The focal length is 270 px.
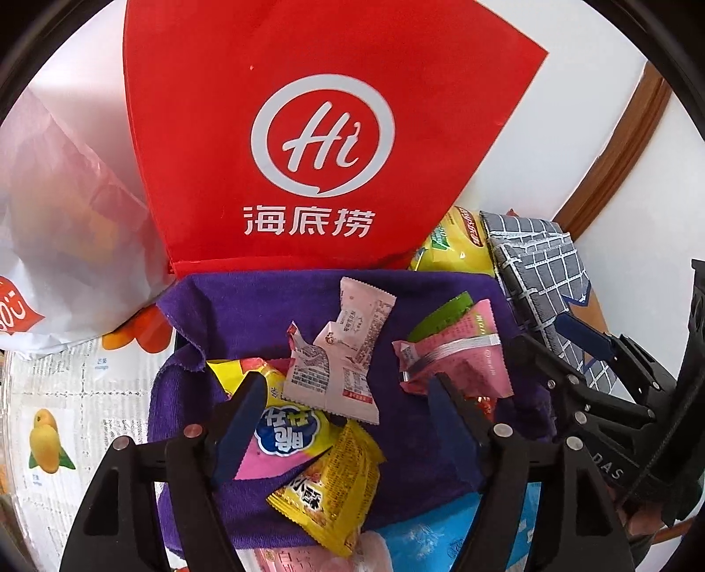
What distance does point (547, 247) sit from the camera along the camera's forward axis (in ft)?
1.124

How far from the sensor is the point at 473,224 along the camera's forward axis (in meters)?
0.323

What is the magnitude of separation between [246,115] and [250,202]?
62 mm

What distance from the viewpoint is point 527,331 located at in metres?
0.282

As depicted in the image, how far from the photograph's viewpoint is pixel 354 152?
0.144 m

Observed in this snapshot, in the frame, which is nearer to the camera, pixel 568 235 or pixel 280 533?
pixel 280 533

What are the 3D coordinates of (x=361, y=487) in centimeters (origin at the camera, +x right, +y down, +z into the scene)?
(0.8, 10.7, 13.4)

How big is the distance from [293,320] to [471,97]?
0.722ft

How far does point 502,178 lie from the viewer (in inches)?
13.35

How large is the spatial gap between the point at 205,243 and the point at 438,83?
0.615 ft

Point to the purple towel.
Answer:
(246,308)

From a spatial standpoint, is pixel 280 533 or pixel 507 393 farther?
pixel 507 393

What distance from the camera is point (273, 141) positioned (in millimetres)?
126

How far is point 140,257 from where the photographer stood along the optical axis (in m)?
0.175

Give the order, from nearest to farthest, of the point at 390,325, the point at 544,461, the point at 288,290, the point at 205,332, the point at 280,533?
the point at 544,461
the point at 280,533
the point at 205,332
the point at 288,290
the point at 390,325

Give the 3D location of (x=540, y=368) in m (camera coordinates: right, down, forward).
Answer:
(0.107, 0.035, 0.119)

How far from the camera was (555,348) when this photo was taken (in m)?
0.236

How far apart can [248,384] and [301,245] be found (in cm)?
13.3
